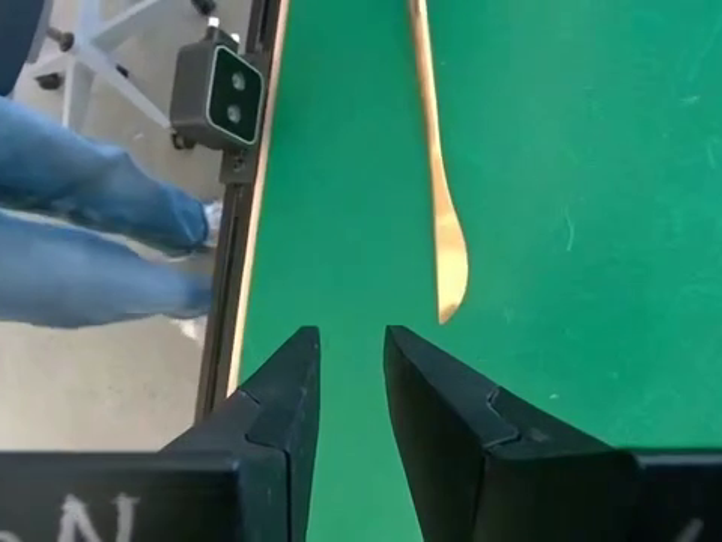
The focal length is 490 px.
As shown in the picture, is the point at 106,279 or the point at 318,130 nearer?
the point at 318,130

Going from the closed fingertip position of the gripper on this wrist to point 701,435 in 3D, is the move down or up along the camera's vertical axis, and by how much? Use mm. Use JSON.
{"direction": "down", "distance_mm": 48}

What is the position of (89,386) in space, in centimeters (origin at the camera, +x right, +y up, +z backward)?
(-73.6, -31.2, -126.6)

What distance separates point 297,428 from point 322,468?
210 mm

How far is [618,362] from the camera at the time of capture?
0.720 ft

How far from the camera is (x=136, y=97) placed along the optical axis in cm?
118.8

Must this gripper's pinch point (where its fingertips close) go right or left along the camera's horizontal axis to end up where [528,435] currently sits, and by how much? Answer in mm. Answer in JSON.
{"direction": "right", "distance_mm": 20}

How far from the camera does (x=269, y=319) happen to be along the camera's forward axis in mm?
274

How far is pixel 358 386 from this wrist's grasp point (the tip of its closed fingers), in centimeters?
15.1

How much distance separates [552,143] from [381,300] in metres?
0.109

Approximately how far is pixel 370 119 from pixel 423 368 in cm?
20.3

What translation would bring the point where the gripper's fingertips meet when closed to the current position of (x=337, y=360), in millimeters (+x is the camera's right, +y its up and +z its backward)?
(-14, -29, -150)

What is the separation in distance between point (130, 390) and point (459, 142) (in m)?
1.226

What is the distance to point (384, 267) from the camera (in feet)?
0.838

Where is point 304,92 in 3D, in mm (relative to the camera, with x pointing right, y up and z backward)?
(-32, 101, -277)

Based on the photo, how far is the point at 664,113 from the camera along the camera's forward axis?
22.2 cm

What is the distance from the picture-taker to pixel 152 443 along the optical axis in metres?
1.185

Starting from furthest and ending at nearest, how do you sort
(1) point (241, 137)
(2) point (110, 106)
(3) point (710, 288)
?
(2) point (110, 106), (1) point (241, 137), (3) point (710, 288)

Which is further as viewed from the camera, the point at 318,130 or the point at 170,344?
the point at 170,344

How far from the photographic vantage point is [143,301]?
2.798 feet

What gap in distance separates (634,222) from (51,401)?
4.985 ft

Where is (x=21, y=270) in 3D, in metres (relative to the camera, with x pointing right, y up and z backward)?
(-0.459, 0.001, -0.623)

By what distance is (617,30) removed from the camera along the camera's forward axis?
230 mm

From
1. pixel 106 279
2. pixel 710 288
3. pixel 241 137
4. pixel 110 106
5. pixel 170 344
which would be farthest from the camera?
pixel 110 106

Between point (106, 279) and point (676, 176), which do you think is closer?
point (676, 176)

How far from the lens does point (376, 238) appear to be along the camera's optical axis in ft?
0.845

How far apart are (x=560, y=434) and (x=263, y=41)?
282 mm
